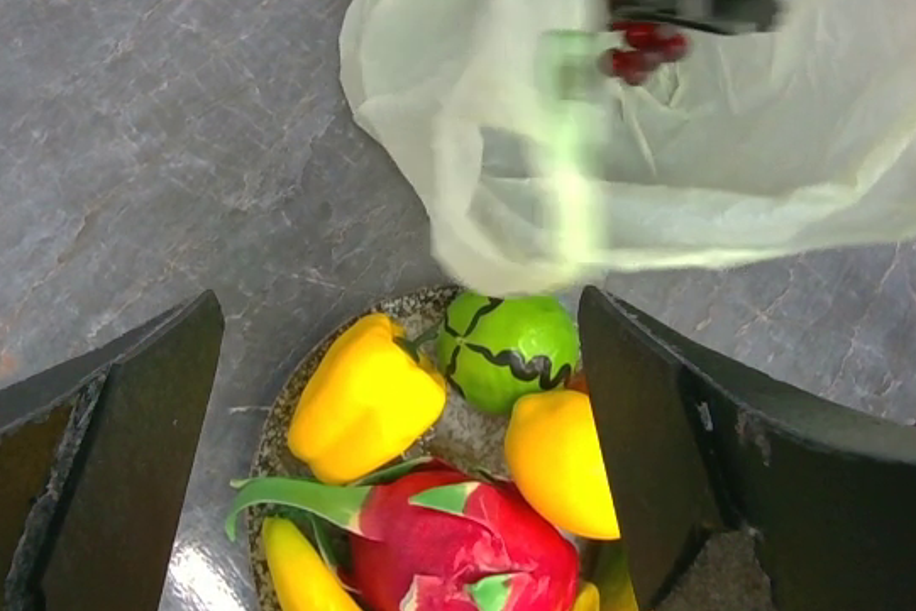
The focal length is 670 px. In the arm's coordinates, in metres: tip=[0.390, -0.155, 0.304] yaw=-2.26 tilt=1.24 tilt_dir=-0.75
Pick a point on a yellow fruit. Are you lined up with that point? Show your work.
Yellow fruit: pixel (552, 442)
Where the gripper would land if lowered straight down: (334, 402)
Gap right in the picture ~ 0.109 m
Gap up in the picture ~ -0.020 m
Picture right, in the arm's axes = (cos(yaw), sin(yaw)) = (cos(-2.26), sin(-2.26)) = (-0.636, -0.772)
Picture up, in the arm's axes = (-sin(yaw), cos(yaw)) = (0.772, -0.636)
Move = gap right * picture right + gap up * picture up = 0.109 * (-0.636, -0.772) + (-0.020) * (0.772, -0.636) = (-0.085, -0.071) m
Target = tip + move = (0.390, -0.155) + (-0.085, -0.071) = (0.305, -0.226) m
Distance to move = sqrt((-0.085)**2 + (-0.071)**2) = 0.111 m
Lined up (within 0.02 m)? 0.111 >= 0.02, so no
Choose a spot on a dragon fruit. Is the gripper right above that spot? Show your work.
Dragon fruit: pixel (451, 550)
Where the gripper would land if lowered straight down: (334, 402)
Gap right in the picture ~ 0.056 m
Gap up in the picture ~ -0.070 m
Picture right, in the arm's axes = (cos(yaw), sin(yaw)) = (cos(-2.26), sin(-2.26)) = (-0.636, -0.772)
Picture up, in the arm's axes = (-sin(yaw), cos(yaw)) = (0.772, -0.636)
Move = gap right * picture right + gap up * picture up = 0.056 * (-0.636, -0.772) + (-0.070) * (0.772, -0.636) = (-0.090, 0.001) m
Target = tip + move = (0.390, -0.155) + (-0.090, 0.001) = (0.300, -0.154) m
Distance to move = sqrt((-0.090)**2 + 0.001**2) = 0.090 m
Lined up (within 0.02 m)? 0.090 >= 0.02, so no
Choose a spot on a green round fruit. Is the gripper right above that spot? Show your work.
Green round fruit: pixel (503, 349)
Where the gripper would land if lowered straight down: (334, 402)
Gap right in the picture ~ 0.090 m
Gap up in the picture ~ 0.029 m
Picture right, in the arm's axes = (cos(yaw), sin(yaw)) = (cos(-2.26), sin(-2.26)) = (-0.636, -0.772)
Picture up, in the arm's axes = (-sin(yaw), cos(yaw)) = (0.772, -0.636)
Move = gap right * picture right + gap up * picture up = 0.090 * (-0.636, -0.772) + 0.029 * (0.772, -0.636) = (-0.035, -0.088) m
Target = tip + move = (0.390, -0.155) + (-0.035, -0.088) = (0.355, -0.243) m
Distance to move = sqrt((-0.035)**2 + (-0.088)**2) = 0.095 m
Lined up (within 0.02 m)? 0.095 >= 0.02, so no
